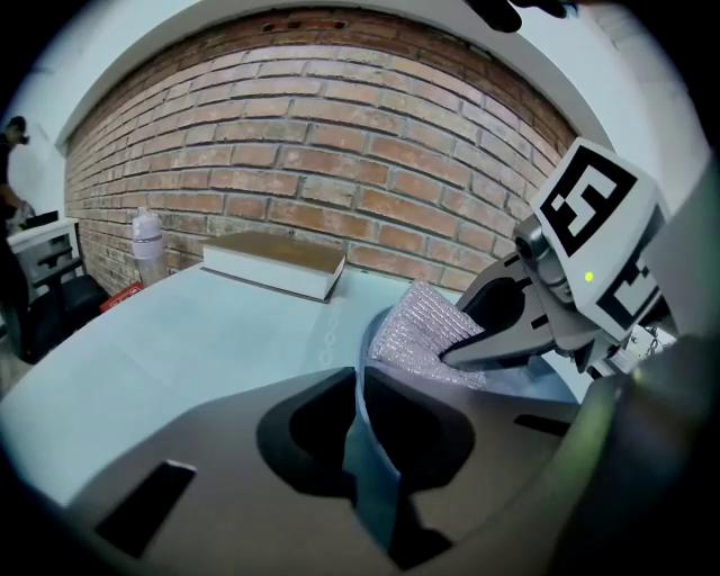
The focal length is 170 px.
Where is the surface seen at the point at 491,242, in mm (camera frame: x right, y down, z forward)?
(345, -111, 371)

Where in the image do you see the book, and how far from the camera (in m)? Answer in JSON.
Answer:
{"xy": [276, 260], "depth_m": 0.211}

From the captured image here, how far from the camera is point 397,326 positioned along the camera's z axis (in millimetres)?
142

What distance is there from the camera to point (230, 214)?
1.082 feet

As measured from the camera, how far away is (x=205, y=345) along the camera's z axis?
11.2cm

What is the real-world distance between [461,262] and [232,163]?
1.983ft

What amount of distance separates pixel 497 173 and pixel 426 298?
432mm

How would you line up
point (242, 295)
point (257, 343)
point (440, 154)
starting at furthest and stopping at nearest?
1. point (440, 154)
2. point (242, 295)
3. point (257, 343)

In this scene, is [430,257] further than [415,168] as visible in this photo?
Yes

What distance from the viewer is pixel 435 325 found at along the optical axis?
142mm

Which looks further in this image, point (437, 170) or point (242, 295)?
point (437, 170)

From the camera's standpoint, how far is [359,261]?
1.257 feet

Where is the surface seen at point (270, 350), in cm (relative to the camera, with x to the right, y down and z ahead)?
(-7.8, 5.8, 13.5)

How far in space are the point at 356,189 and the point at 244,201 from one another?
0.254m

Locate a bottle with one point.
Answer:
(147, 242)

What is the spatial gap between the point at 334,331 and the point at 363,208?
0.268 metres

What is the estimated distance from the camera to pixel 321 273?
213 millimetres

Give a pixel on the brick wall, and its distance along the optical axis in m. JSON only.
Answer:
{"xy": [339, 147], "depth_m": 0.291}

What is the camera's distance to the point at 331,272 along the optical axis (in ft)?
0.698

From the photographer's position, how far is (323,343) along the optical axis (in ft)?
0.528
